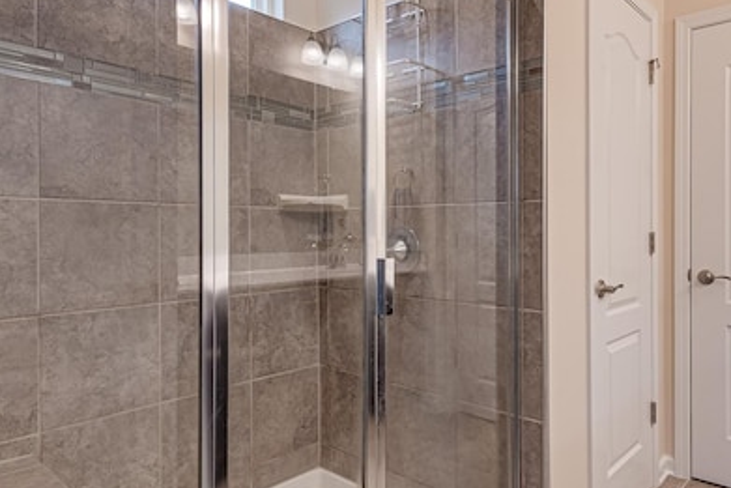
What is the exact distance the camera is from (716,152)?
2340 millimetres

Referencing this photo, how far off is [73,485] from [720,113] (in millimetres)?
2924

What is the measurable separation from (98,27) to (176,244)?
2.42ft

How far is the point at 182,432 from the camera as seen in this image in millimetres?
1506

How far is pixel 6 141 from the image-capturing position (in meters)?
1.58

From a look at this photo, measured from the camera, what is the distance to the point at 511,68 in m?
1.77

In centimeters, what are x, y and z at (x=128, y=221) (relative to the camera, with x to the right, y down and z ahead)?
(-77, -8, 179)

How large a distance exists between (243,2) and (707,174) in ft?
7.15

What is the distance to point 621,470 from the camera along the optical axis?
2.11 m

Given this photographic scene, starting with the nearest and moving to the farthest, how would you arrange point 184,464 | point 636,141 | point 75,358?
point 184,464, point 75,358, point 636,141

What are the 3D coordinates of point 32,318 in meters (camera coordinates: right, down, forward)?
(-0.97, 0.22, 1.65)

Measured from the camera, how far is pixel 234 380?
1.57 metres

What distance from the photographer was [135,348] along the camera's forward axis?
5.95ft

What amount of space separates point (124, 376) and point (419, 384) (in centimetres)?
96

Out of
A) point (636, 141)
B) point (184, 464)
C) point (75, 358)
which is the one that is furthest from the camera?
point (636, 141)

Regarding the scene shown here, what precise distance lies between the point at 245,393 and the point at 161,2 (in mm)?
1269

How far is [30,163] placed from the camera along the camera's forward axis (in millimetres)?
1628

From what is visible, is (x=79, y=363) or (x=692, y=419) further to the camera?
(x=692, y=419)

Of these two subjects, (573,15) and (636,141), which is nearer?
(573,15)

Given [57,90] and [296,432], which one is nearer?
[57,90]

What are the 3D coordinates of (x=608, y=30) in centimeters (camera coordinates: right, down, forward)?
(97, -85, 201)

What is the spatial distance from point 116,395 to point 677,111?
266 cm

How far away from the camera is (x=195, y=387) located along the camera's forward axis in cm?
128
